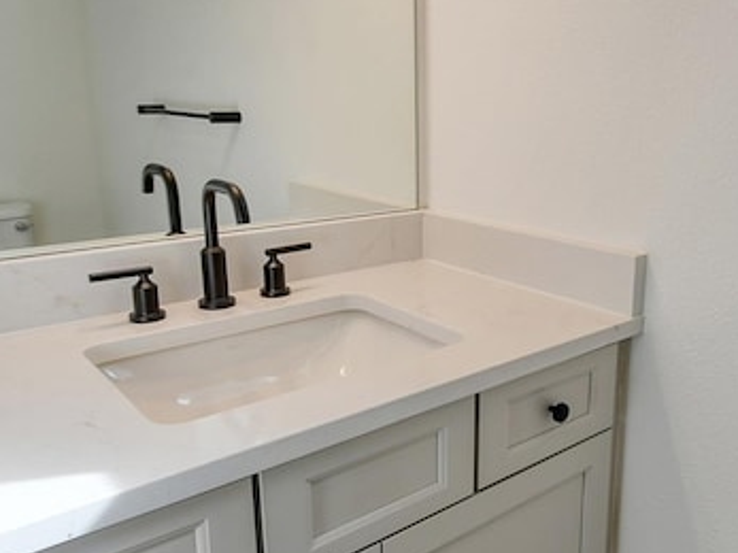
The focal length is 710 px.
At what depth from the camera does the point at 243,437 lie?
2.55 feet

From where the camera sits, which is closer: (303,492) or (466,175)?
(303,492)

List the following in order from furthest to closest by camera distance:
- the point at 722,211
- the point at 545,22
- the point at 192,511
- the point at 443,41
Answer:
the point at 443,41, the point at 545,22, the point at 722,211, the point at 192,511

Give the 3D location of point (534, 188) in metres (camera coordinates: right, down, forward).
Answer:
(0.30, -0.16, 1.25)

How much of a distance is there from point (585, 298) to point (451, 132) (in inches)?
18.5

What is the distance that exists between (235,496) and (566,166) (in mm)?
749

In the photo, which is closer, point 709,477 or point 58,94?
point 709,477

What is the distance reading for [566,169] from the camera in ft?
3.87

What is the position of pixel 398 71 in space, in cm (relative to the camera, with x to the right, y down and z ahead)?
(7, -43, 149)

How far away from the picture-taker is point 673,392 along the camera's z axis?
1.06 metres

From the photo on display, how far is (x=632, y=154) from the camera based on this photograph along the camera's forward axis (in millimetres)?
1062

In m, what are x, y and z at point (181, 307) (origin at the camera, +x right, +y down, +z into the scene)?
(-0.30, 0.05, 1.27)

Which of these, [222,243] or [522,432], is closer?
[522,432]

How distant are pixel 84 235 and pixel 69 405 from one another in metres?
0.42

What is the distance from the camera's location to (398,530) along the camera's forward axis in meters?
0.91

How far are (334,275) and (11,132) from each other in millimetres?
580

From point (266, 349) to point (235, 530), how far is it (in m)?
0.49

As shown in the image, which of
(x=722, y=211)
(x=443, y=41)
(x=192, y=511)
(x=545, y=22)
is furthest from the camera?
(x=443, y=41)

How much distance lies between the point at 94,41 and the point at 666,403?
1110 millimetres

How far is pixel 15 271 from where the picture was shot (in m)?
1.17

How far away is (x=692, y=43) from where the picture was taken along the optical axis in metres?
0.95

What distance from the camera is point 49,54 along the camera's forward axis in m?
1.24

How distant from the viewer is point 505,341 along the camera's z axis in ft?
3.35
